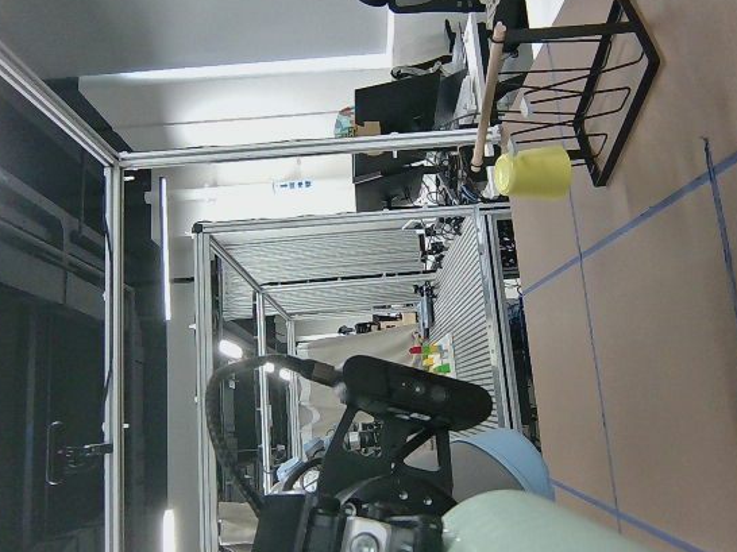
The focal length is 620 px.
The picture puts pixel (663, 154) at a depth of 0.7 m.
The picture puts pixel (462, 138) at a depth of 1.5 m.
The picture puts pixel (710, 510) at a depth of 0.7 m.
The picture puts pixel (321, 222) at a depth of 2.3 m.
The picture puts pixel (285, 157) at a depth of 1.5 m.
